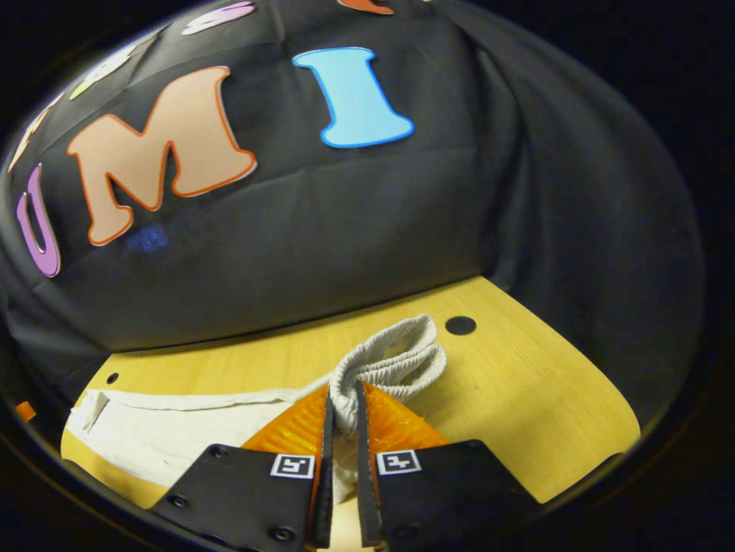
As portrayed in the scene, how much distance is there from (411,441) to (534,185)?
1.939ft

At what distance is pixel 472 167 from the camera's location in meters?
0.391

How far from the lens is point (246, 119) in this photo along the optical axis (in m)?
0.258

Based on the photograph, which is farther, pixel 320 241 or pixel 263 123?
pixel 320 241

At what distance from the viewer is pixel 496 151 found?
15.11 inches

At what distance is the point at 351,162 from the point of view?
348mm

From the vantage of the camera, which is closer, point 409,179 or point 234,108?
point 234,108

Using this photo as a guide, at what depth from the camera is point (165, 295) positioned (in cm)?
34.4

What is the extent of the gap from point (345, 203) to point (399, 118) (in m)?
0.196

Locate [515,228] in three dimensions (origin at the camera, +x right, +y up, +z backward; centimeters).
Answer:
(33.5, 12.0, -46.8)

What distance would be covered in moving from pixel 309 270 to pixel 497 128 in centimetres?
50.7

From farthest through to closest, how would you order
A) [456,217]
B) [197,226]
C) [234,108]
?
[456,217]
[197,226]
[234,108]

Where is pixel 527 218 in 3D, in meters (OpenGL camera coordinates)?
(0.371, 0.150, -0.459)

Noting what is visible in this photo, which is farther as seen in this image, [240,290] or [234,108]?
[240,290]

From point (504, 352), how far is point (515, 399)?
0.105m

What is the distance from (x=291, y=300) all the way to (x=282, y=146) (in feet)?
1.003

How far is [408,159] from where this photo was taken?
0.365 m

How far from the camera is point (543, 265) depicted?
0.469 m

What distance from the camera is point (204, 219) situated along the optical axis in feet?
1.048

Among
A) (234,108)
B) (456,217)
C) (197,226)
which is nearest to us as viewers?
(234,108)

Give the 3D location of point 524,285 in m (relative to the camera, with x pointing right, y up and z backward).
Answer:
(0.390, -0.024, -0.516)

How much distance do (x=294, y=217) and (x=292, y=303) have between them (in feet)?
0.595

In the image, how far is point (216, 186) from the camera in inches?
11.81
